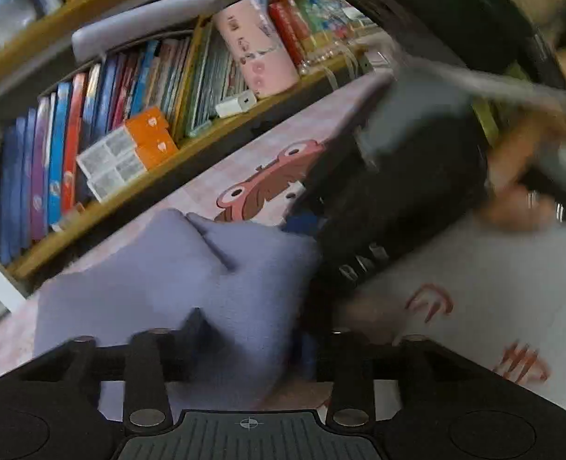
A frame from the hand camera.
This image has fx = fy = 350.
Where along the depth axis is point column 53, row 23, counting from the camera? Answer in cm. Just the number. 37.3
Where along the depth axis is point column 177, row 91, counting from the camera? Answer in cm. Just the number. 50.1
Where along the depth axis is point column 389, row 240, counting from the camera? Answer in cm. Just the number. 10.4
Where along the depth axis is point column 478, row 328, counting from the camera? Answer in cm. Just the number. 11.8
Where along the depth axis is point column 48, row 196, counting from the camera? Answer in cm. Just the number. 46.8
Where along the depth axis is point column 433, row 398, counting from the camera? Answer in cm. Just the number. 6.3
